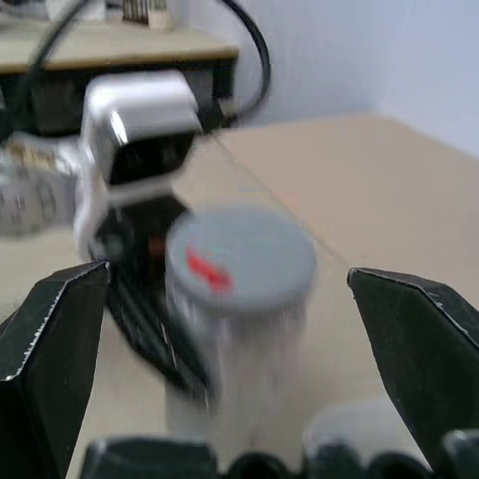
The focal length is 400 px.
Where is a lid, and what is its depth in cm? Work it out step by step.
Pixel: (239, 258)
Edge pixels: (167, 259), (314, 259)
Apparent size = 314 - 167 = 147 px
Real size ≈ 5.0 cm
Depth = focal length · real size / apparent size = 400 · 5.0 / 147 = 13.6 cm
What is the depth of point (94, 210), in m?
0.197
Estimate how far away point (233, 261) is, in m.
0.128
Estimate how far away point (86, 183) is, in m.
0.194
